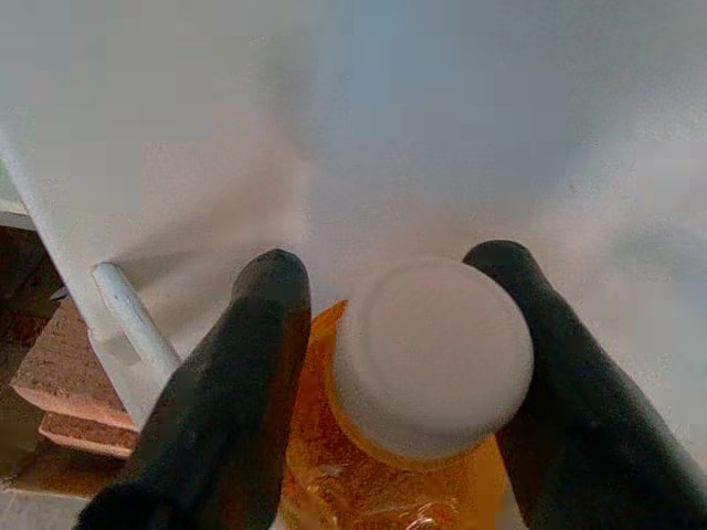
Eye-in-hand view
[request] Depth check: which is nearer the camera, the point at 488,351 or the point at 692,149?
[reply] The point at 488,351
[request] Please verify whether the lens is less than 5 centimetres from the point at 556,310. Reply YES or NO.
[reply] NO
[request] I'd like the distance from the camera to the point at 405,266. Roughly is fine.
[reply] Approx. 7 centimetres
[request] What's the depth to the point at 386,398? Roughly is fine.
[reply] Approx. 6 centimetres
[request] Please tell me the depth of the point at 584,202 as seen from the camera. Roughly is fine.
[reply] Approx. 11 centimetres
[request] Looking at this photo, what's the depth of the point at 407,260? Roughly is fine.
[reply] Approx. 8 centimetres
